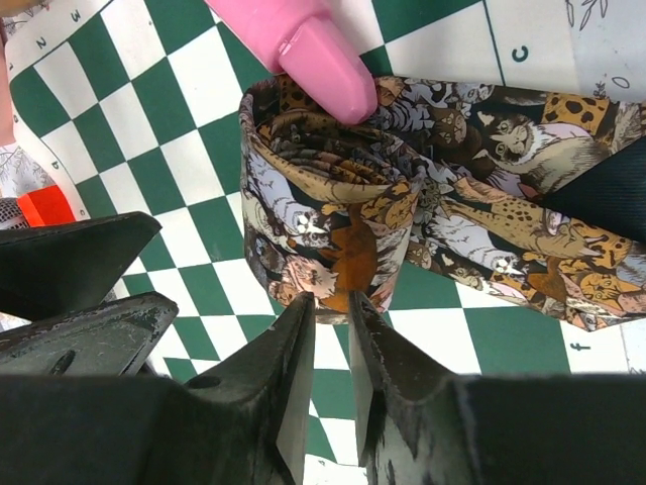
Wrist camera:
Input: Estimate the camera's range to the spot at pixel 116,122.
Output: 0.263m
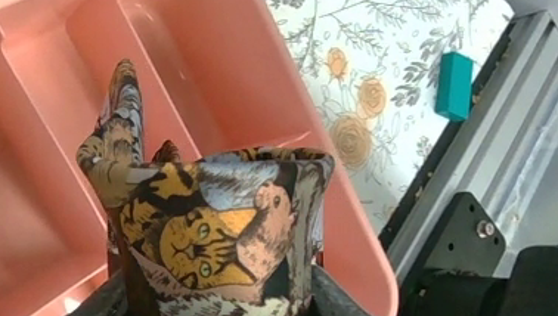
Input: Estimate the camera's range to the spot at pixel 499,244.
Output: 0.535m
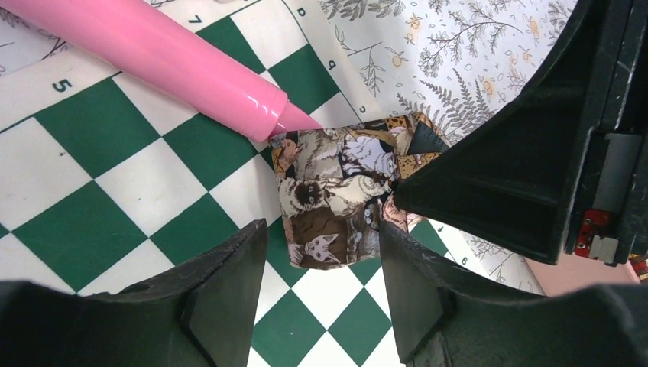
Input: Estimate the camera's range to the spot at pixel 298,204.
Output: 0.161m
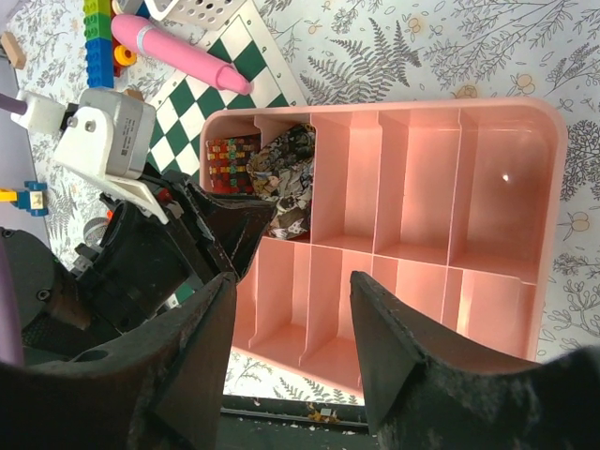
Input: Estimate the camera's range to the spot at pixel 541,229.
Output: 0.291m
